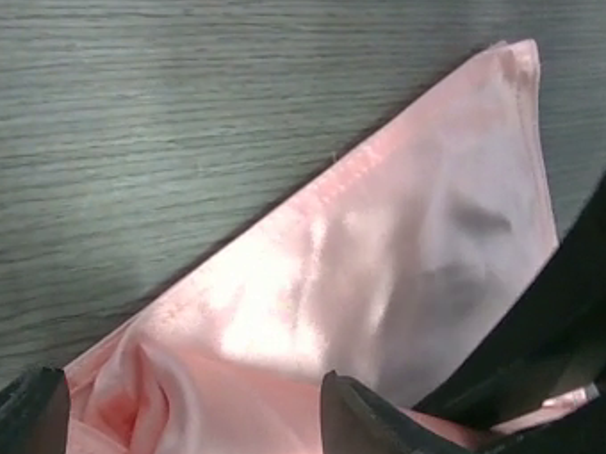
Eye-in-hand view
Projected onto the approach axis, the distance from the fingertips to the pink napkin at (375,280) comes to 6.1 centimeters.
